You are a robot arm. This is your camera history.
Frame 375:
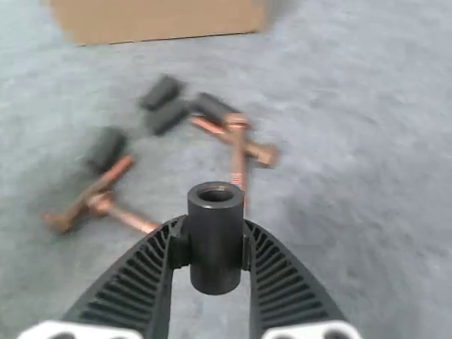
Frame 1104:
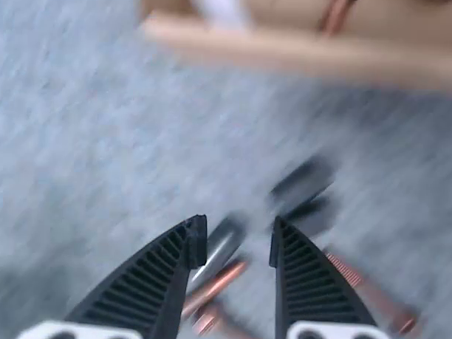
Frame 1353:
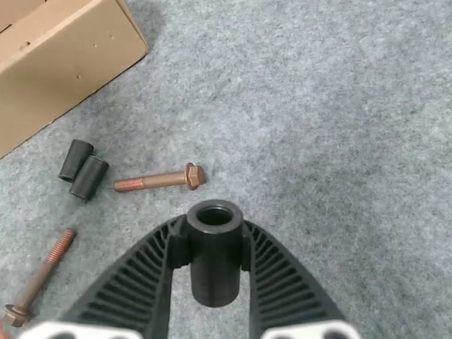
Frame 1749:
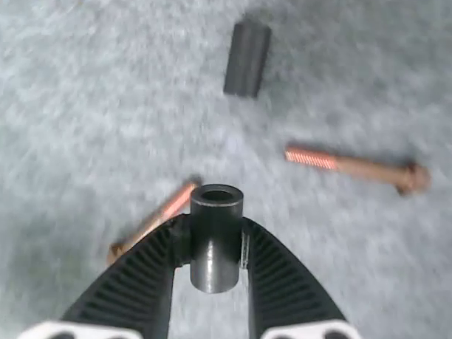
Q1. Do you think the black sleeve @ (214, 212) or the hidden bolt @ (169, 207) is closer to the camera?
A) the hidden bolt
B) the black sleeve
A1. B) the black sleeve

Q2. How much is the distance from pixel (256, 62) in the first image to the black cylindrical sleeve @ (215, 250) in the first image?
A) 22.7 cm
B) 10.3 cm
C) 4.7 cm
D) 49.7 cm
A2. A) 22.7 cm

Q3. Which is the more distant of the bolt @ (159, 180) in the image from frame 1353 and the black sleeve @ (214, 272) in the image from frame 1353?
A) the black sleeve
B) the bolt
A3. B) the bolt

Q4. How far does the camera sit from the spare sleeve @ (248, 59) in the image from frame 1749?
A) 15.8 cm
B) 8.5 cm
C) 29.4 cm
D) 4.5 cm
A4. A) 15.8 cm

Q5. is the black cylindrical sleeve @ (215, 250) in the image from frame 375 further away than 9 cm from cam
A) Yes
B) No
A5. A) Yes

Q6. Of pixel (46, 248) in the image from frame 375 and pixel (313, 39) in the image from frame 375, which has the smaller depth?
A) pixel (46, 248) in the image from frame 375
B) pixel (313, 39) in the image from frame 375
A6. A) pixel (46, 248) in the image from frame 375

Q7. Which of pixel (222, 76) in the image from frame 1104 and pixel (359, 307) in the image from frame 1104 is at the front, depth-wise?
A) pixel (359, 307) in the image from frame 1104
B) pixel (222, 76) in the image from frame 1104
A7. A) pixel (359, 307) in the image from frame 1104

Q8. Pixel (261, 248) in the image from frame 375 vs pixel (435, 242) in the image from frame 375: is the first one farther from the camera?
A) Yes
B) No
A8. B) No

